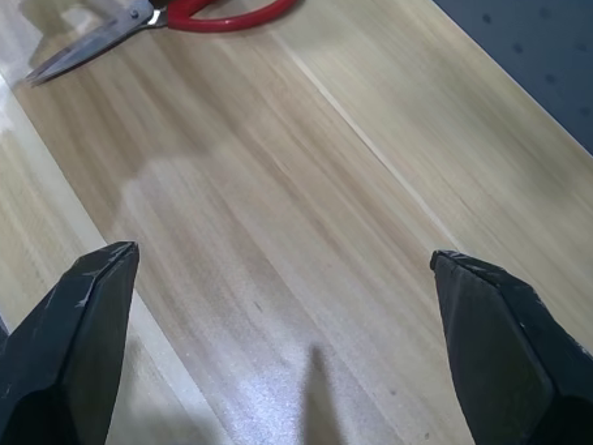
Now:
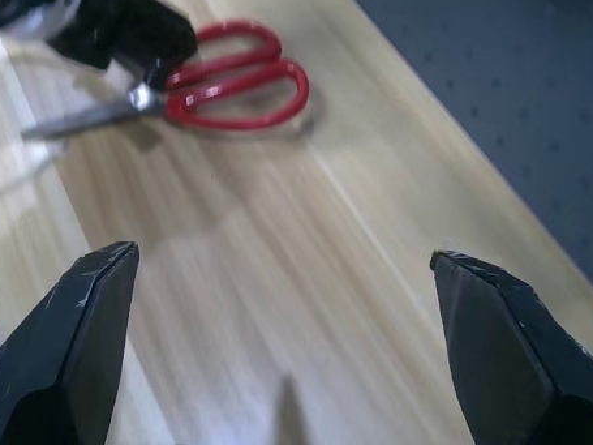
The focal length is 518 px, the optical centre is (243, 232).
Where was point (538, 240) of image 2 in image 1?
[537, 118]
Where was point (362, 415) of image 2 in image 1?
[374, 314]
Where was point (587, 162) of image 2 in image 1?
[584, 21]
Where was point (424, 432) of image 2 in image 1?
[438, 323]
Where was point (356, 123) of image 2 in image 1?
[333, 18]
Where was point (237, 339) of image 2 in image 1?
[235, 255]
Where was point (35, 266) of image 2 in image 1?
[13, 208]
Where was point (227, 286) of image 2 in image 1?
[217, 203]
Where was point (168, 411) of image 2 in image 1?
[173, 335]
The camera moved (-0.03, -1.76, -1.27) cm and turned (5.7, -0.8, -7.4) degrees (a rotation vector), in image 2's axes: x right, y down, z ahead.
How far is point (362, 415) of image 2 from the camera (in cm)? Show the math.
In image 1: (374, 314)
Lens distortion: small
With the camera's turn undone = (374, 314) rotated by (-5.7, 0.8, 7.4) degrees = (369, 385)
Parallax in y = 385 − 415 = -30 px
Pixels from centre = 385 − 232 = 153 px
Depth = (focal length × move down − pixels from centre × move ahead) / parallax = (518 × (-1.76) − 153 × (-1.27)) / (-30) = (-911.68 − (-194.31)) / (-30) = -717.37 / (-30) = 23.9 cm
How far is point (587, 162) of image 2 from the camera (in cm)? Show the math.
In image 1: (584, 21)
Lens distortion: small
With the camera's turn undone = (584, 21) rotated by (-5.7, 0.8, 7.4) degrees = (604, 122)
Parallax in y = 122 − 162 = -40 px
Pixels from centre = 122 − 232 = -110 px
Depth = (focal length × move down − pixels from centre × move ahead) / parallax = (518 × (-1.76) − (-110) × (-1.27)) / (-40) = (-911.68 − 139.7) / (-40) = -1051.38 / (-40) = 26.3 cm
